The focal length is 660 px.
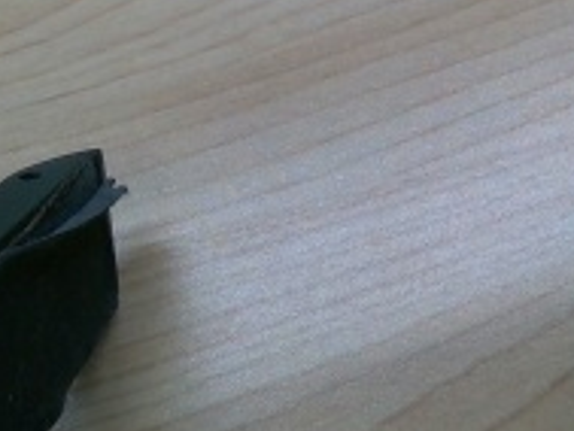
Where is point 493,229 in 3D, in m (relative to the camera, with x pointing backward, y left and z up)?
(-0.103, -0.033, -0.002)

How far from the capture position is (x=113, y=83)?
0.120 metres

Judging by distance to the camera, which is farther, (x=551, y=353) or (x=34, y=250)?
(x=551, y=353)

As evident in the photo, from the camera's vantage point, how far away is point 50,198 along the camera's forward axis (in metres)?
0.078

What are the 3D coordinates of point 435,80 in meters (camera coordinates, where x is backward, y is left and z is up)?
(-0.114, -0.027, 0.024)

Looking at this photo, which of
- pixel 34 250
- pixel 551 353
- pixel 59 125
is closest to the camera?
pixel 34 250

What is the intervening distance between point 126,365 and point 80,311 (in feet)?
0.072

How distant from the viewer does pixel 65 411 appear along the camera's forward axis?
9.9 cm

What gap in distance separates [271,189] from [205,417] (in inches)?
1.43

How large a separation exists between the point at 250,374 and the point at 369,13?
0.068 m

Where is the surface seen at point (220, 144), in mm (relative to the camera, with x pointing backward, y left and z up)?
(-113, 11, 12)

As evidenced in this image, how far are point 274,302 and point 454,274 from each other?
0.028 metres

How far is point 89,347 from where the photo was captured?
0.085 meters

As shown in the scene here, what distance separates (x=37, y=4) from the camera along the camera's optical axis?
0.420 feet

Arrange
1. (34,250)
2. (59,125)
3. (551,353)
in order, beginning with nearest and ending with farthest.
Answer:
1. (34,250)
2. (551,353)
3. (59,125)

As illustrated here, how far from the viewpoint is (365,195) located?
0.107 meters

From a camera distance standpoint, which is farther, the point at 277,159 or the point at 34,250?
the point at 277,159

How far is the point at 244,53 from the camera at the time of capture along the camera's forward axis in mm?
120

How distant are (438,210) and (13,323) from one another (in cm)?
6.4

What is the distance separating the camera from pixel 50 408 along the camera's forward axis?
0.076m

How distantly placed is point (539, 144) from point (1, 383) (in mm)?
86

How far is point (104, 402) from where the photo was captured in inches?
3.90

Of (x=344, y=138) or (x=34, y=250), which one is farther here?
(x=344, y=138)
